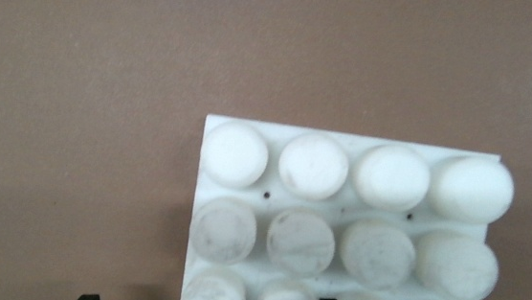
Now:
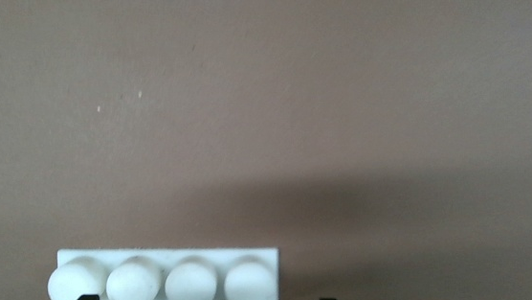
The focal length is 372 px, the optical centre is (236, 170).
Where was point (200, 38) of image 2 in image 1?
out of view
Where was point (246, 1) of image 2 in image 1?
out of view
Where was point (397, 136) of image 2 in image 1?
out of view
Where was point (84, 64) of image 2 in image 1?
out of view
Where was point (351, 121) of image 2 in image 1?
out of view
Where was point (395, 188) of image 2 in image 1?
out of view
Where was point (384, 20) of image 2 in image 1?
out of view
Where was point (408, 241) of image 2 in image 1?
out of view
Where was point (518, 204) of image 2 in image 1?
out of view
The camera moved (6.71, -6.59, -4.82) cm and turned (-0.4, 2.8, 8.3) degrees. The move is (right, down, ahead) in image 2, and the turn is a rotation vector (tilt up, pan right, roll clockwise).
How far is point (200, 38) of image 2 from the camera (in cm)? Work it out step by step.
Match in image 1: out of view, so can't triangulate
Estimated depth: about 21.1 cm
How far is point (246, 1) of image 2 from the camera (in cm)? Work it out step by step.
Match in image 1: out of view, so can't triangulate
Estimated depth: about 20.9 cm
